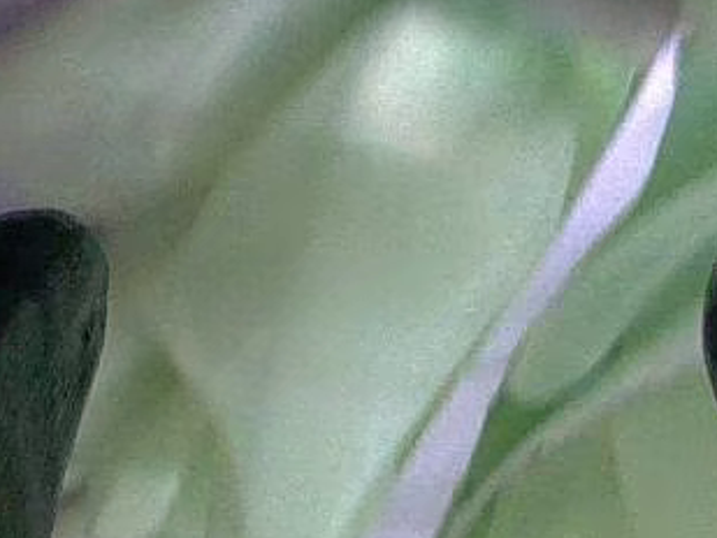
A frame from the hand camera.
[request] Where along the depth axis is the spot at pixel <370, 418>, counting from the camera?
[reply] approx. 172 millimetres
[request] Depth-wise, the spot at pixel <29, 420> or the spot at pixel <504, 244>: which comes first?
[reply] the spot at pixel <29, 420>
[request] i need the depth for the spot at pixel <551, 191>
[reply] approx. 151 millimetres
